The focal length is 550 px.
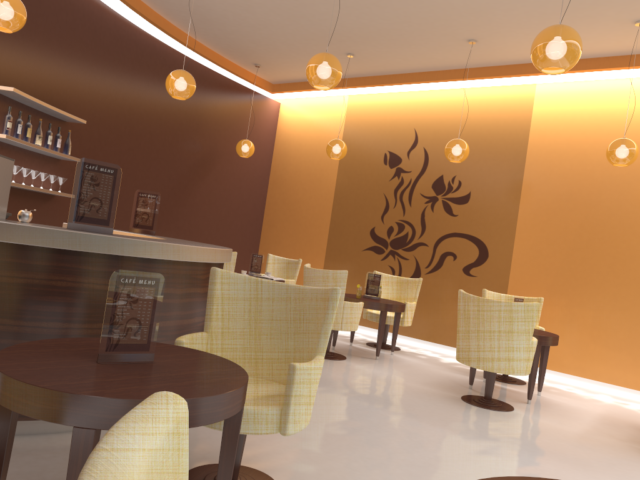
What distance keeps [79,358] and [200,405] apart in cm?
56

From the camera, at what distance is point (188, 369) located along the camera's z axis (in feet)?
6.74

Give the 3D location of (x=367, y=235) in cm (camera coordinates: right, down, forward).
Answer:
(77, -7, 891)

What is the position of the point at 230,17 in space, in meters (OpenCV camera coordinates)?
(-1.15, -2.87, 7.17)

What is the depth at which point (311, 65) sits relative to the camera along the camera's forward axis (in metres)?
4.41

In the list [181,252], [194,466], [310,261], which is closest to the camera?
[194,466]

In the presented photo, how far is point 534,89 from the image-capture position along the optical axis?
24.9 ft

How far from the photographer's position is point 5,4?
409 centimetres

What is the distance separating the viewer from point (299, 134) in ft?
32.7

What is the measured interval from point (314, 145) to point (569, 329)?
5.08 meters

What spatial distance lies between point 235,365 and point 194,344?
621 mm

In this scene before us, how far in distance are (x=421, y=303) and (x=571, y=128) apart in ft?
10.3

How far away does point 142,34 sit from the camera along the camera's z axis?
751 cm

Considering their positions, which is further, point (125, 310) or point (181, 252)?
point (181, 252)

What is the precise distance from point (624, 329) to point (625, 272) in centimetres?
68

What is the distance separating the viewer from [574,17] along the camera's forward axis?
5.84 meters

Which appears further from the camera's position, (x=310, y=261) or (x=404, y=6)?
(x=310, y=261)

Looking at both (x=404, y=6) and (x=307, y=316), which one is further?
(x=404, y=6)

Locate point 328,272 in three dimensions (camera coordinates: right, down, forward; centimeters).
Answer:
(9, 36, 604)

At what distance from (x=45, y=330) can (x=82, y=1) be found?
4.94 m

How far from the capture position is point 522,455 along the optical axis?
3796mm

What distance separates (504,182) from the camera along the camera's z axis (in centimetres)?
770

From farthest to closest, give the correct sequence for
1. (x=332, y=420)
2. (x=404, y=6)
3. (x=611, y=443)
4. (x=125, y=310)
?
1. (x=404, y=6)
2. (x=611, y=443)
3. (x=332, y=420)
4. (x=125, y=310)
